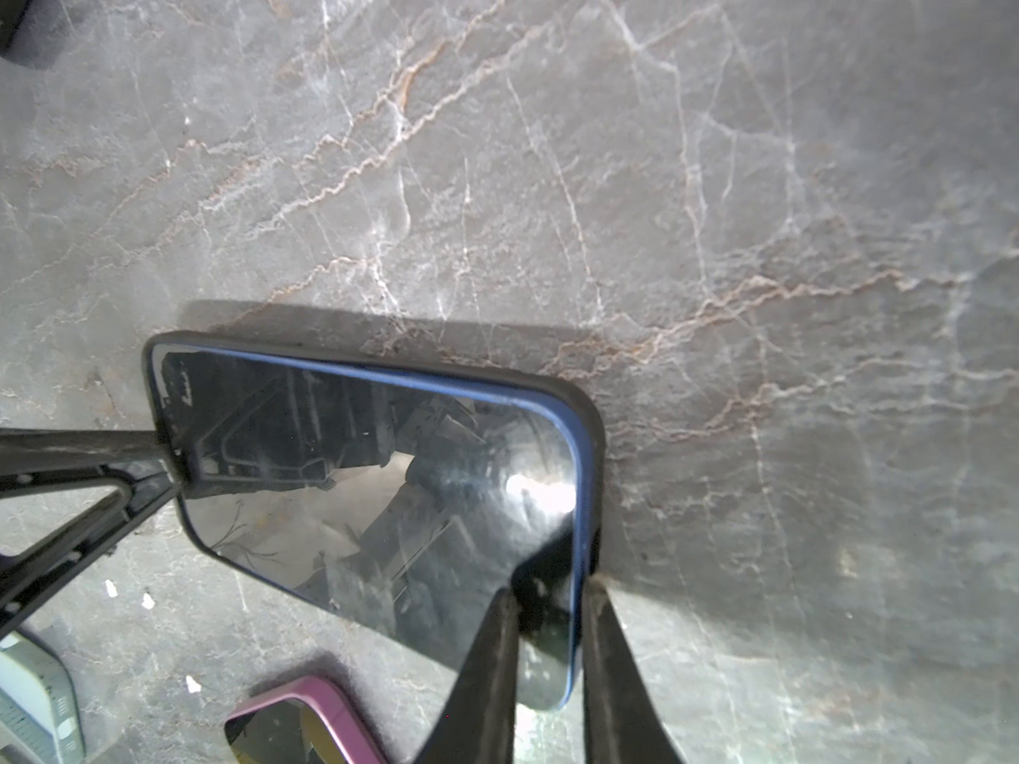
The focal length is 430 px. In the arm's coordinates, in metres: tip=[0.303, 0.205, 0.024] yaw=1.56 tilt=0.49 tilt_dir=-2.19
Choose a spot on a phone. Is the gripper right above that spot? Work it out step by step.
Phone: pixel (295, 725)
Where the gripper would land: (547, 604)
Gap right in the image ≈ -0.095 m
Gap up in the image ≈ -0.075 m
Image right, in the arm's axes = (cos(yaw), sin(yaw)) = (cos(1.56), sin(1.56)) = (0.011, 1.000)
Image up, in the arm's axes = (-sin(yaw), cos(yaw)) = (-1.000, 0.011)
Move = gap right · image right + gap up · image up = -0.095 · (0.011, 1.000) + (-0.075) · (-1.000, 0.011) = (0.074, -0.096) m
New position = tip + move = (0.303, 0.205) + (0.074, -0.096) = (0.377, 0.109) m
Distance to move = √(0.074² + (-0.096)²) = 0.121 m
Lined up (within 0.02 m)? 0.121 ≥ 0.02, so no
